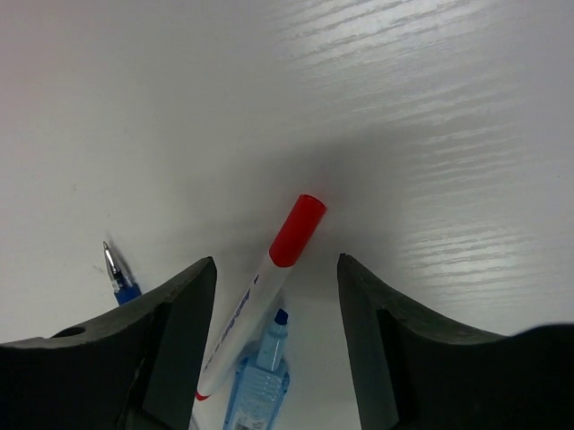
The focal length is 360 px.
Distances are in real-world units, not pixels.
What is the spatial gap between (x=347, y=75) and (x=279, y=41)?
2.9 centimetres

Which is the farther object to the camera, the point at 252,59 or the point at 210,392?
the point at 210,392

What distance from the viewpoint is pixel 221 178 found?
6.11 inches

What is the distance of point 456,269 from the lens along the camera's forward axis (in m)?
0.148

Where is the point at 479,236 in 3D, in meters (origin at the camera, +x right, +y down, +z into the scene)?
(0.077, 0.008, 0.142)

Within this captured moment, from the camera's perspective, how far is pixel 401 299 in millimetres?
95

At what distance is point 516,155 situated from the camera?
131 millimetres

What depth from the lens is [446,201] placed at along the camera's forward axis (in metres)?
0.141

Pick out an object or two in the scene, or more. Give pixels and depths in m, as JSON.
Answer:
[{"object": "light blue pen", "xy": [260, 381], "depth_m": 0.173}, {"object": "red cap", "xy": [298, 231], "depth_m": 0.147}]

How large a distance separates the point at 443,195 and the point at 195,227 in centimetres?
10.8

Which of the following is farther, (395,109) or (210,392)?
(210,392)

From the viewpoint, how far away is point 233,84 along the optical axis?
0.468 ft

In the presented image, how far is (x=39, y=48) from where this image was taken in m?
0.154

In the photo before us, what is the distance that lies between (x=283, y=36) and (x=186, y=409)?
13.4 cm

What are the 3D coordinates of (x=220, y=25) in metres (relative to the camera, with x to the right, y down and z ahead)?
(-0.027, -0.075, 0.137)

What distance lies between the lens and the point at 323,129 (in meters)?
0.141

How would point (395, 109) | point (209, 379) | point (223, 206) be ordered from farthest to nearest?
point (209, 379) > point (223, 206) > point (395, 109)

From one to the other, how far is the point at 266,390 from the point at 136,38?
0.555ft
